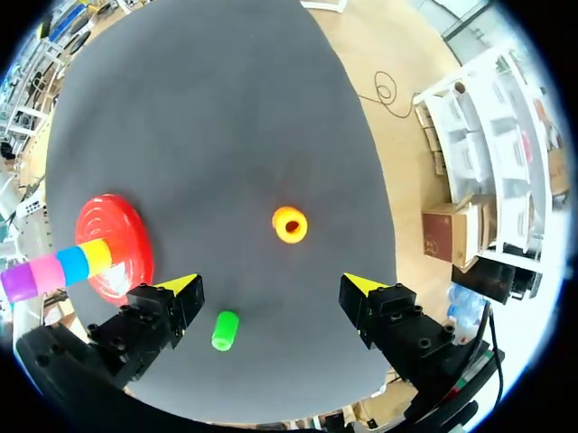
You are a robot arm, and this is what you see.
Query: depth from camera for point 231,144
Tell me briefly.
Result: Around 8.4 inches.
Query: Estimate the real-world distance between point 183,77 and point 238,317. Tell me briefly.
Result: Straight line: 13.9 inches.
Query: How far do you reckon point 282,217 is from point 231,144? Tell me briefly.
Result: Estimated: 4.3 inches.
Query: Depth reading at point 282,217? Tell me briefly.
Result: Maybe 7.1 inches.
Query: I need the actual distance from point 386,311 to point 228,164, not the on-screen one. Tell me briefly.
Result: Straight line: 8.2 inches.
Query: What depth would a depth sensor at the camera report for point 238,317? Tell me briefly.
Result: 8.9 inches from the camera.
